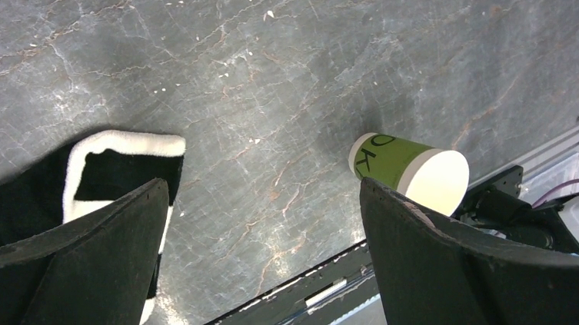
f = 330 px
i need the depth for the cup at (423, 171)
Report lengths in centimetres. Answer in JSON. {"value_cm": 31.8}
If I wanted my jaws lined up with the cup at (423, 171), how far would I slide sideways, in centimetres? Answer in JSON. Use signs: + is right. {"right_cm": 15.3}
